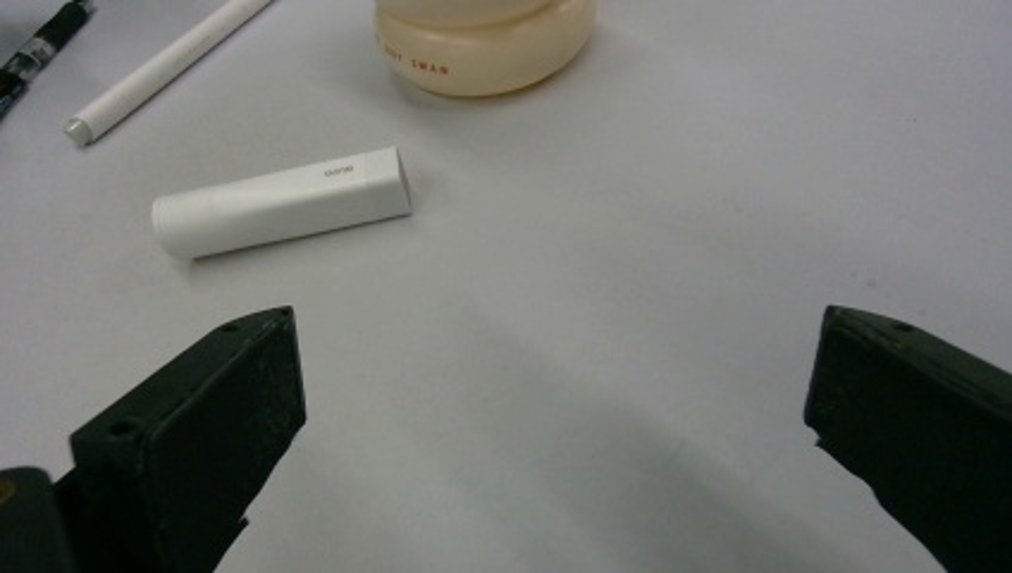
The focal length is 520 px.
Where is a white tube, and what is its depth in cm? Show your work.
Pixel: (340, 194)
Opposite edges: (157, 233), (404, 180)
Apparent size = √((404 − 157)² + (233 − 180)²) = 253 px
Real size ≈ 9.0 cm
Depth = focal length × real size / apparent size = 520 × 9.0 / 253 = 18.5 cm
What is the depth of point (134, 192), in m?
0.225
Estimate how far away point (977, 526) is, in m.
0.064
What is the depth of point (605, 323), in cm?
16.1
